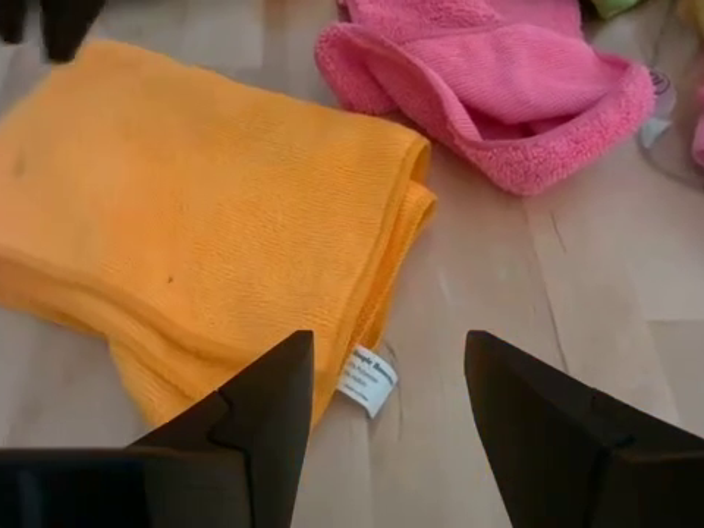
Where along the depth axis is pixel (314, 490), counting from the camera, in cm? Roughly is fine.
18 cm

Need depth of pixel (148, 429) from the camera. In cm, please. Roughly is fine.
18 cm

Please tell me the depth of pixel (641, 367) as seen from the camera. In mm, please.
219 mm

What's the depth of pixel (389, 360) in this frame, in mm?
208 mm

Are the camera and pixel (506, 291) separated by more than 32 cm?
no

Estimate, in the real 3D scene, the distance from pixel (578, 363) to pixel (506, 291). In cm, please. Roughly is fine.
5 cm

